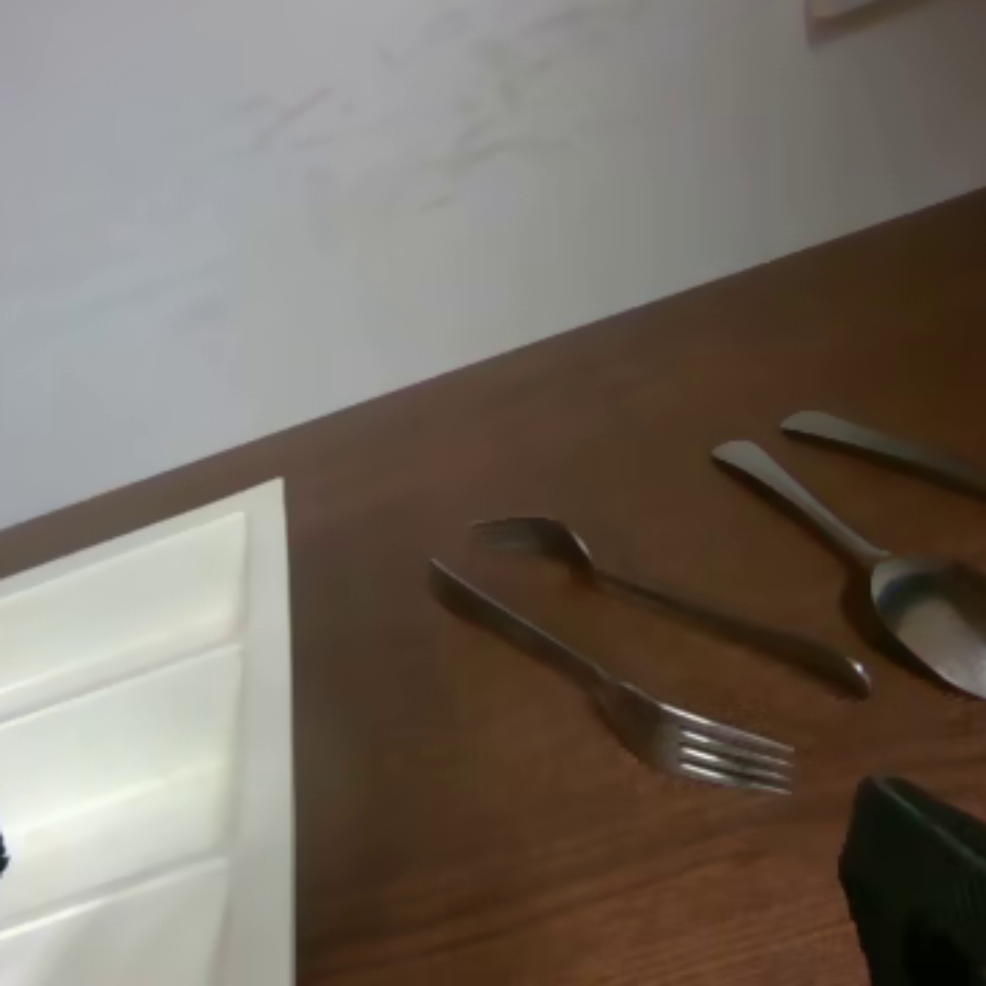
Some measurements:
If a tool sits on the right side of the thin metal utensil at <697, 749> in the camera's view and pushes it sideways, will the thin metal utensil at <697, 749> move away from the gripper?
no

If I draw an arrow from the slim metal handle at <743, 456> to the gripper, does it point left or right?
left

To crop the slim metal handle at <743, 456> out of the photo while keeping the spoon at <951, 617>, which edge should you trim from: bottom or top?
top

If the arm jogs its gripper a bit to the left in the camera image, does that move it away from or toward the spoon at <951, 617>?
away from

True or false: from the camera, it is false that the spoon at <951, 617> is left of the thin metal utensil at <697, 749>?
true

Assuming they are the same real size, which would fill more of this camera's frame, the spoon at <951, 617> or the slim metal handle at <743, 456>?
the spoon

